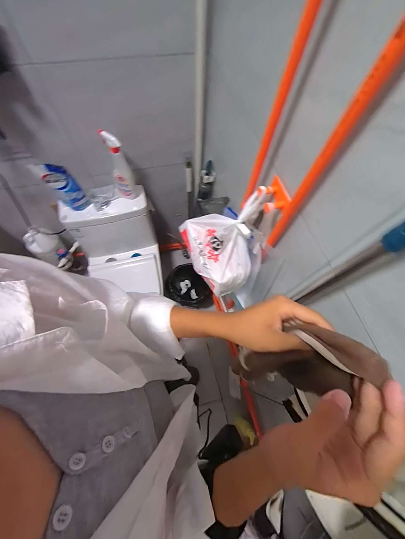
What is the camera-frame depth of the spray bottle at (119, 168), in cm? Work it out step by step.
Edges: (107, 131), (129, 199)
Actual span across the line of sight ~ 29.5 cm
Span in pixels = sqrt((129 - 107)**2 + (199 - 131)**2) = 71 px
Focal length ~ 210 px
Distance = focal length * actual span / span in pixels = 210 * 29.5 / 71 = 87.3 cm
